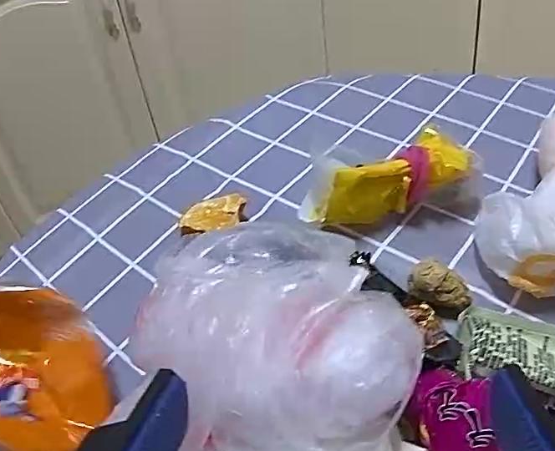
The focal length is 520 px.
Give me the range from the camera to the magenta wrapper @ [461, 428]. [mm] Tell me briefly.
The distance from the camera to the magenta wrapper @ [461, 428] is 135 mm.
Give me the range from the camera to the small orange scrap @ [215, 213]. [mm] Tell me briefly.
The distance from the camera to the small orange scrap @ [215, 213] is 262 mm.
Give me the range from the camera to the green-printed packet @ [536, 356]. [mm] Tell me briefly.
The distance from the camera to the green-printed packet @ [536, 356] is 176 mm.
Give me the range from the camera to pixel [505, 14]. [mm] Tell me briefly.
The distance from the camera to pixel [505, 14] is 1073 mm.
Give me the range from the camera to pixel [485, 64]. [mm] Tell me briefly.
The distance from the camera to pixel [485, 64] is 1229 mm.
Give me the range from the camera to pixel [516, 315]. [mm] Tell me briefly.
The distance from the camera to pixel [516, 315] is 200 mm.
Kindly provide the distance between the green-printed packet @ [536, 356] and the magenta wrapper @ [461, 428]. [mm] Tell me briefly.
Measured in 3D, the distance from the green-printed packet @ [536, 356] to the magenta wrapper @ [461, 428] is 61 mm.
